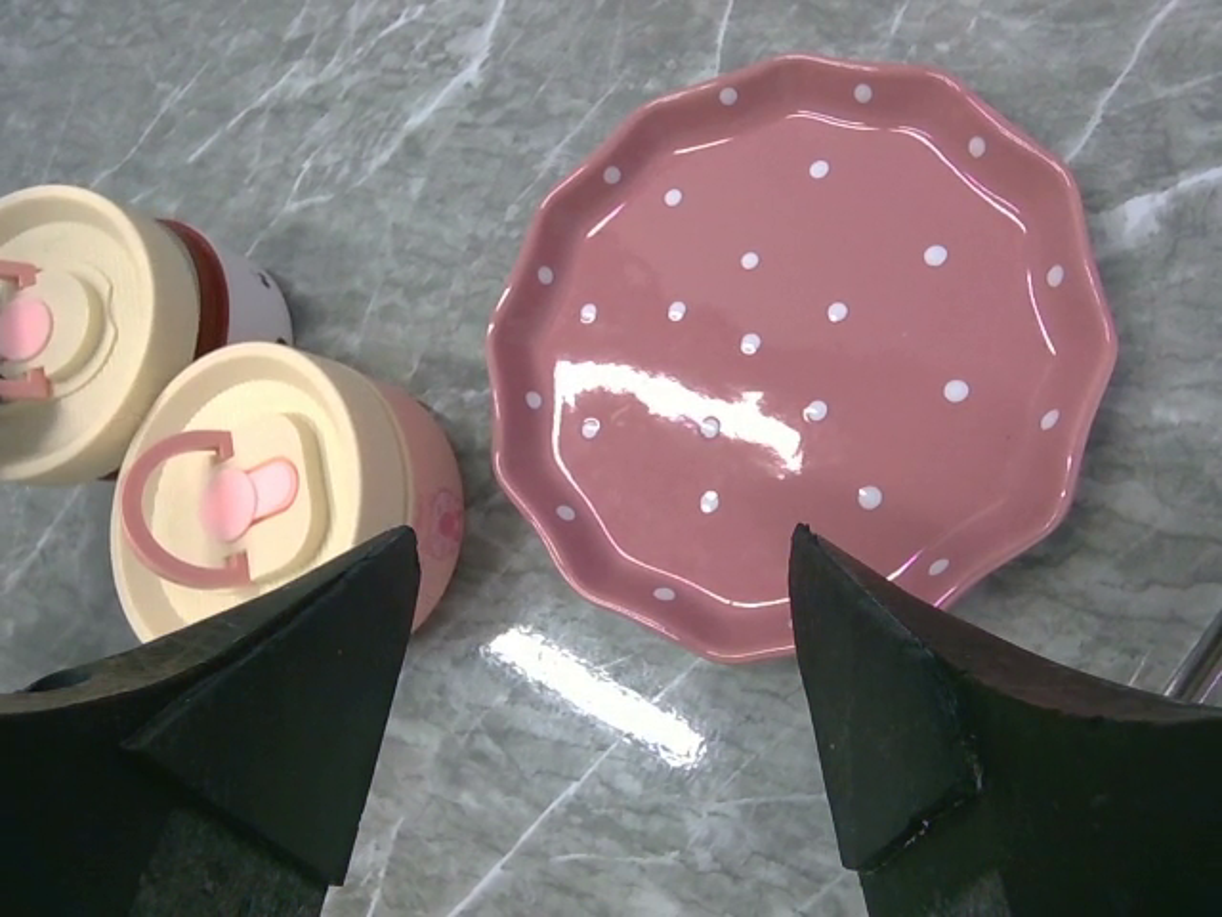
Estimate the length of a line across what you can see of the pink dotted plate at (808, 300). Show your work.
Actual span ≈ 19.1 cm
Edge pixels: (494, 444), (1091, 261)
Span in the image = √((1091 − 494)² + (444 − 261)²) = 624 px
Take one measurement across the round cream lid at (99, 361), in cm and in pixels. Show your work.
Actual span ≈ 10.6 cm
Edge pixels: (99, 195), (99, 476)
Span in the image = 476 − 195 = 281 px
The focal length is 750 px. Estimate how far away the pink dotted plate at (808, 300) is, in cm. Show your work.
Depth = focal length × actual span ÷ span in the image = 750 × 19.1 ÷ 624 = 23.0 cm
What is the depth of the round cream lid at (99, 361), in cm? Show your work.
Depth = focal length × actual span ÷ span in the image = 750 × 10.6 ÷ 281 = 28.3 cm
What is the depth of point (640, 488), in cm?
25.8
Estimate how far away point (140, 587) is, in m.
0.26
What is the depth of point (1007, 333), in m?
0.22
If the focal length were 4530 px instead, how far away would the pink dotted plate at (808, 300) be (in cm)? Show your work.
Depth = focal length × actual span ÷ span in the image = 4530 × 19.1 ÷ 624 = 138.7 cm
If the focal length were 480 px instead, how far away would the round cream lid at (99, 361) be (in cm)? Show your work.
Depth = focal length × actual span ÷ span in the image = 480 × 10.6 ÷ 281 = 18.1 cm
